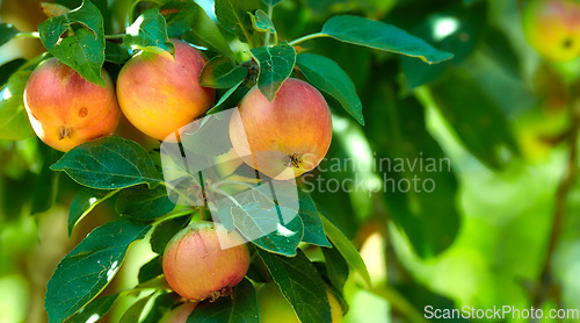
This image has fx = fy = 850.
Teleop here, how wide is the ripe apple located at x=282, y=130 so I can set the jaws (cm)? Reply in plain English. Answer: Probably around 5.9 centimeters.
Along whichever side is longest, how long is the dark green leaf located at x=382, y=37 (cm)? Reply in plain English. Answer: 8.5 centimeters or so.
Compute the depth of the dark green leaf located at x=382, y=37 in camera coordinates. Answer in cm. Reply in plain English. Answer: About 55.5 centimeters.
